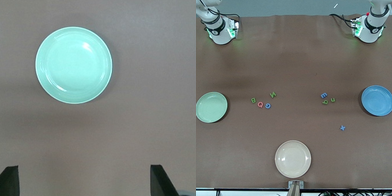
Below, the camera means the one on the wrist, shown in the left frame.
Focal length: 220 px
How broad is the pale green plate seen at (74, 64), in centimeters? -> 20.0 cm
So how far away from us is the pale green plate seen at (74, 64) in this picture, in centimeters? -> 59.7 cm
